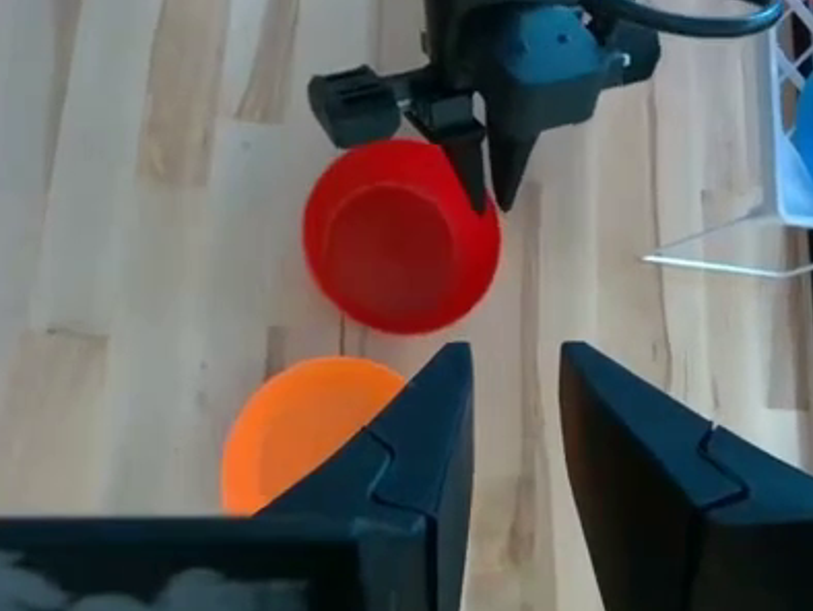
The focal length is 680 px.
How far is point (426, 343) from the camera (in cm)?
43.5
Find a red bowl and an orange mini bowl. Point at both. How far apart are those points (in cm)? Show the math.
Red bowl: pixel (403, 248), depth ≈ 43.7 cm
Orange mini bowl: pixel (320, 401), depth ≈ 40.3 cm
Difference across the image ≈ 10.3 cm
Depth difference = 43.7 - 40.3 = 3.4 cm
Total distance = √(difference across the image² + depth difference²) = √(10.3² + 3.4²) = 10.8 cm
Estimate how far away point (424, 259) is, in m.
0.439
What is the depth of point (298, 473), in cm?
39.6
